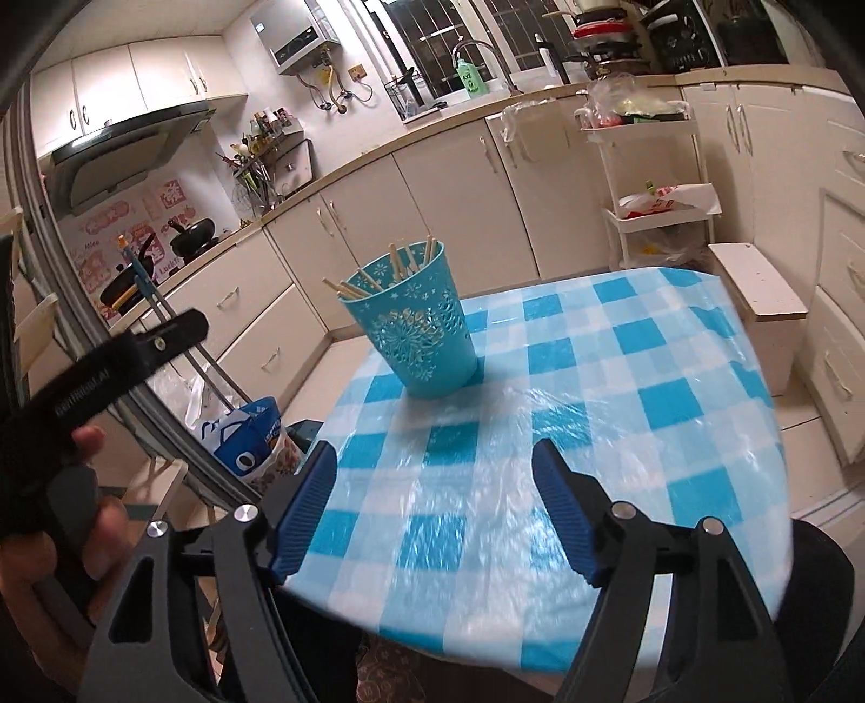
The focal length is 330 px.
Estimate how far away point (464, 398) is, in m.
0.395
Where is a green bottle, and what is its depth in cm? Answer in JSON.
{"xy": [476, 88], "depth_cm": 125.2}
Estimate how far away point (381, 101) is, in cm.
136.1
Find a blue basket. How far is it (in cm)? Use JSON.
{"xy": [412, 320], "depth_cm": 34.0}
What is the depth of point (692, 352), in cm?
28.8
